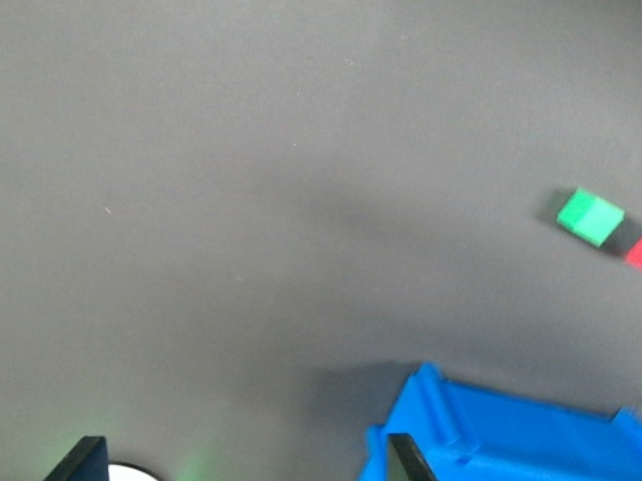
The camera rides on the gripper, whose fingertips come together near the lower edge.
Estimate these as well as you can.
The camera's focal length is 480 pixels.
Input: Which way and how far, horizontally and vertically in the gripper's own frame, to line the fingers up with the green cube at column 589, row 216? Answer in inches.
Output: right 12.2, up 4.1
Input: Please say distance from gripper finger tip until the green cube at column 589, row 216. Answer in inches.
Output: 17.5
